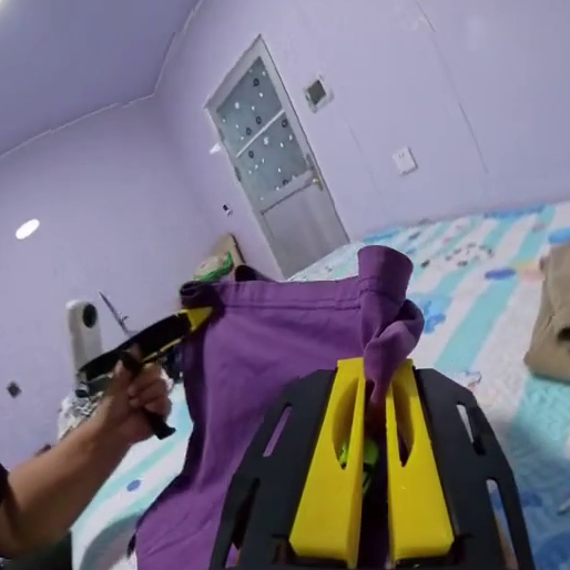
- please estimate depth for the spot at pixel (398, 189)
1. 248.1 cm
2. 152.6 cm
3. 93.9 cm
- 2
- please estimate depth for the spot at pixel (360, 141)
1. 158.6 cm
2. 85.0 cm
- 1
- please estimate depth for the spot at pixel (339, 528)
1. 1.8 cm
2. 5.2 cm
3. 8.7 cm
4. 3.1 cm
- 2
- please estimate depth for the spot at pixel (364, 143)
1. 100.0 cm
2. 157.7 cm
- 2
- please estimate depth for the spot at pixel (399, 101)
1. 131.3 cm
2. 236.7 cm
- 1
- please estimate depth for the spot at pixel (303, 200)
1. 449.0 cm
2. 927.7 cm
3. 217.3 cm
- 3
